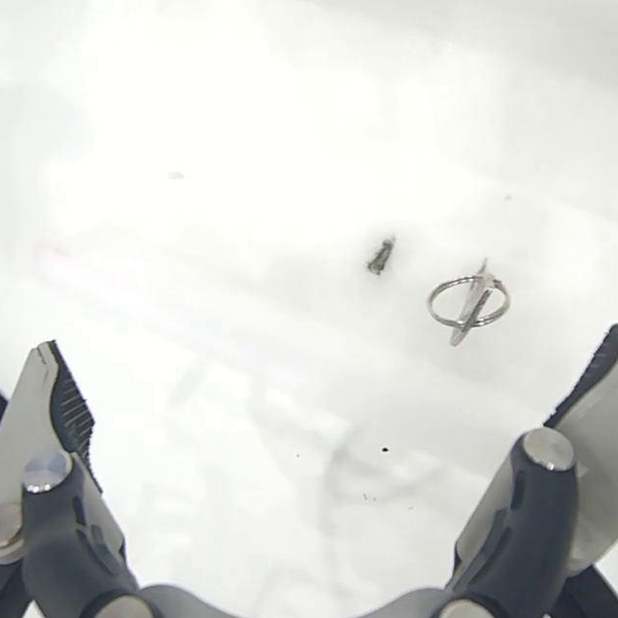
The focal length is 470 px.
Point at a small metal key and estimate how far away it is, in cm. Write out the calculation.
Pixel: (467, 302)
Opposite edges: (437, 322), (502, 281)
Span in pixels = sqrt((502 - 437)^2 + (322 - 281)^2) = 77 px
Physical span: about 2.8 cm
Depth = focal length * physical span / span in pixels = 470 * 2.8 / 77 = 17.1 cm
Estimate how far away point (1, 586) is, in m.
0.074
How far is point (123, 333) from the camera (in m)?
0.243
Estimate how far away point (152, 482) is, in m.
0.270
